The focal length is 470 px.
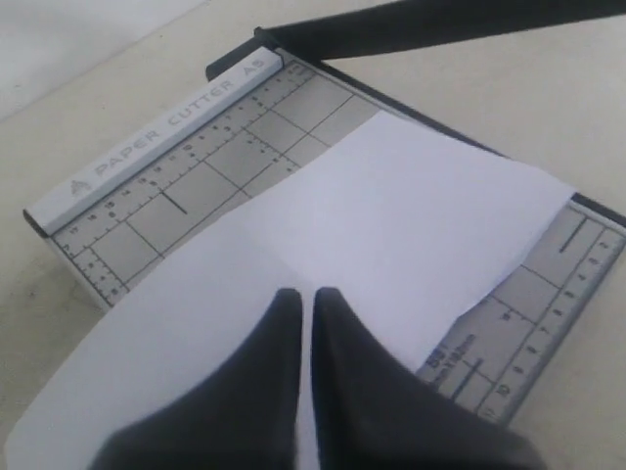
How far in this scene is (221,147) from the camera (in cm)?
25.8

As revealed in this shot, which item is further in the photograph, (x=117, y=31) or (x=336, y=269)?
(x=117, y=31)

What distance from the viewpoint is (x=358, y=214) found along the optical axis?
221 mm

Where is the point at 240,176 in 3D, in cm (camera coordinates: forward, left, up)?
(24.5, 3.4, 1.9)

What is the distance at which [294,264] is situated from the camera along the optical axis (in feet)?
0.676

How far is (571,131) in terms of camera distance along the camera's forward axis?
11.38 inches

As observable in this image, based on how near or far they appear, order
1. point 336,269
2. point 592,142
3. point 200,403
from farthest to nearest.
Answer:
point 592,142 > point 336,269 > point 200,403

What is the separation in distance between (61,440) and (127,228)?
0.094 m

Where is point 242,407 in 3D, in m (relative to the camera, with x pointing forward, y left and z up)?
(0.064, 0.009, -0.026)

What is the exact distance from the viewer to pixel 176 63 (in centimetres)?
36.5

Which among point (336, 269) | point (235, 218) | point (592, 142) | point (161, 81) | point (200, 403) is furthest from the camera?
point (161, 81)

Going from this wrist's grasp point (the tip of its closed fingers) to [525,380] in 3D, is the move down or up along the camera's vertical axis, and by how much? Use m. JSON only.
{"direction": "down", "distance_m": 0.033}

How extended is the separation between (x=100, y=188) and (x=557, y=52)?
1.017ft

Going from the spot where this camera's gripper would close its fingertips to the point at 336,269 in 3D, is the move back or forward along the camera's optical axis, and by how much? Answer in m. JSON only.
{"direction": "forward", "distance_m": 0.081}

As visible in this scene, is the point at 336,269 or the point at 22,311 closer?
the point at 336,269

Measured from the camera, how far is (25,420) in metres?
0.211

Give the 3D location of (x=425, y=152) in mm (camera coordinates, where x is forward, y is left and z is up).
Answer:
(241, -61, 31)

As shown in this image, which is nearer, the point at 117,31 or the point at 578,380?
the point at 578,380

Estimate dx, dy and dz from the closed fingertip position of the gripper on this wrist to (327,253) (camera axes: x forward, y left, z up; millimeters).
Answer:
(87, -10, 11)

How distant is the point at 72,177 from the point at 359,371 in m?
0.214

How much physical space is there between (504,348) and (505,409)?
0.023 meters

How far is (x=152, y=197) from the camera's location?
0.793ft

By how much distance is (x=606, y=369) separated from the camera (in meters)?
0.209

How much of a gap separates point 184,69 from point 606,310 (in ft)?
1.024

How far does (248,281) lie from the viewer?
0.207 meters

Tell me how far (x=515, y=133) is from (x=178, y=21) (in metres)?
0.281

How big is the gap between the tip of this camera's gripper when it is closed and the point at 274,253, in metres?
0.092
